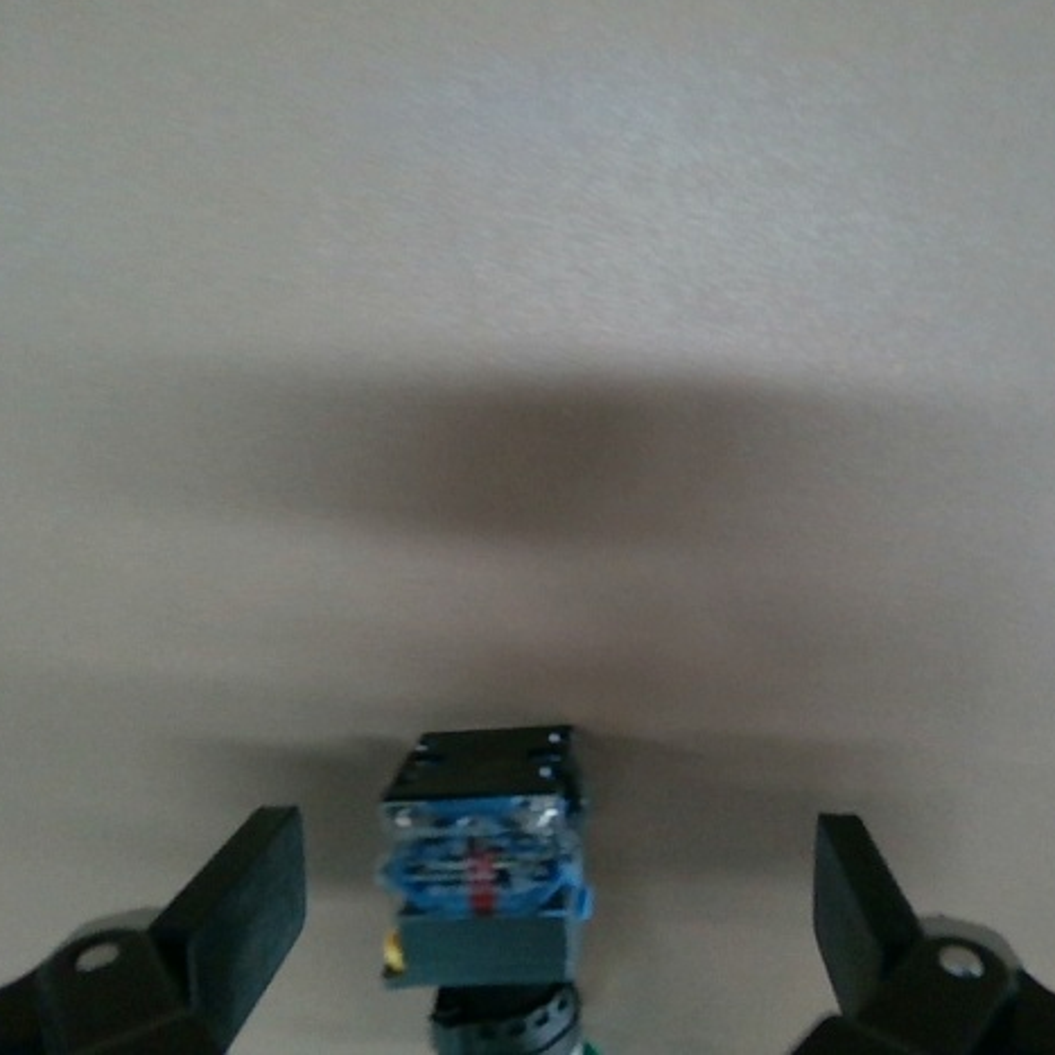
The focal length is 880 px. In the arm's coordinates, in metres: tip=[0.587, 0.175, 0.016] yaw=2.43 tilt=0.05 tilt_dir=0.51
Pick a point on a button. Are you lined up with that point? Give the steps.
Button: pixel (480, 873)
Going straight down, the gripper lands at: (567, 834)
Gap right in the picture ≈ -0.015 m
Gap up in the picture ≈ -0.004 m
Picture right, in the arm's axes = (cos(yaw), sin(yaw)) = (cos(2.43), sin(2.43)) = (-0.757, 0.653)
Picture up, in the arm's axes = (-sin(yaw), cos(yaw)) = (-0.653, -0.757)
Move = gap right × picture right + gap up × picture up = -0.015 × (-0.757, 0.653) + (-0.004) × (-0.653, -0.757) = (0.014, -0.007) m
Target = tip + move = (0.587, 0.175) + (0.014, -0.007) = (0.601, 0.168) m
Length of the move = √(0.014² + (-0.007)²) = 0.016 m
Lined up (within 0.02 m)? 0.016 < 0.02, so yes
